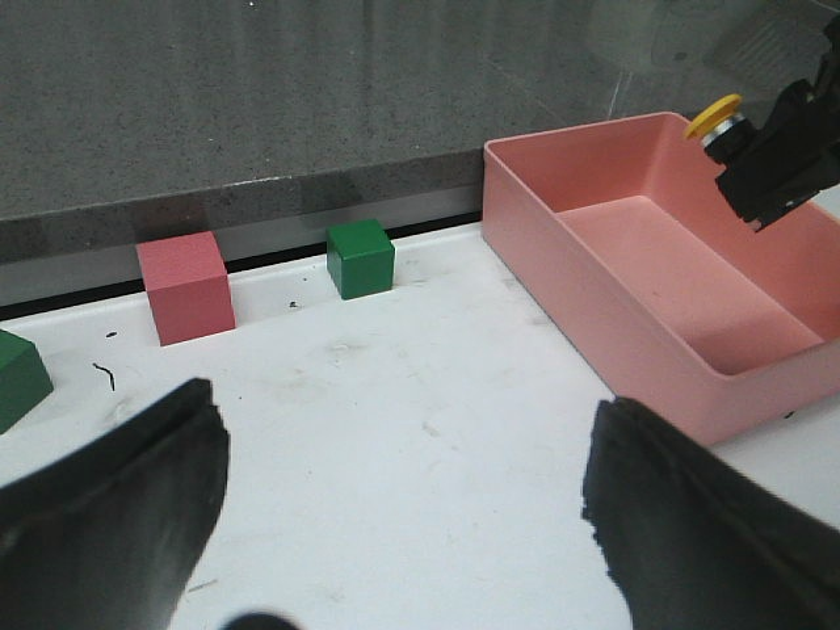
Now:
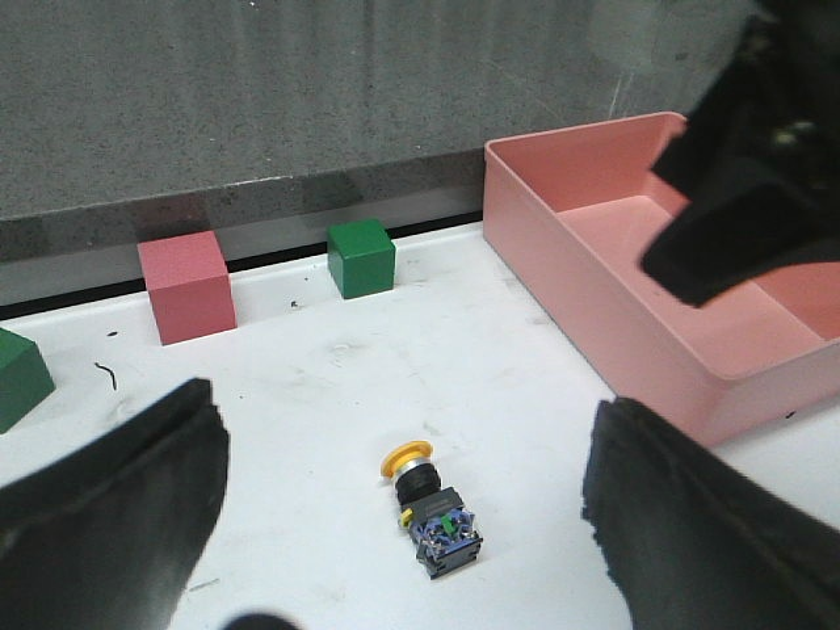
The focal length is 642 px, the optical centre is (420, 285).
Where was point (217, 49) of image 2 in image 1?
[216, 49]
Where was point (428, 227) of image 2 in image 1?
[428, 227]
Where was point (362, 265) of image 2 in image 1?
[362, 266]
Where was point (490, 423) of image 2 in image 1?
[489, 423]
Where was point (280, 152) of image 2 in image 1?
[279, 153]
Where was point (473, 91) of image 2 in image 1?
[472, 91]
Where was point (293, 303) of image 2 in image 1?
[292, 304]
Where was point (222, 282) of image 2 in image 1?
[221, 283]
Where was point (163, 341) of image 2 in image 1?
[162, 342]
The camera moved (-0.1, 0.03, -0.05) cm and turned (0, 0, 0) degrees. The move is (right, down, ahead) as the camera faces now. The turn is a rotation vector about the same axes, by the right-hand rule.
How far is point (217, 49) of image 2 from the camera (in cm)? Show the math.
In image 1: (216, 49)
Lens distortion: small
With the camera's turn undone = (216, 49) rotated by (0, 0, 0) degrees = (216, 49)
Disparity in x = 216 − 217 = -1 px, too small to triangulate
Depth ≈ 73.3 cm
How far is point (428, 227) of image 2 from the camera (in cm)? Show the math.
In image 1: (428, 227)
Lens distortion: small
With the camera's turn undone = (428, 227) rotated by (0, 0, 0) degrees = (428, 227)
Disparity in x = 428 − 428 = 0 px, too small to triangulate
Depth ≈ 66.7 cm
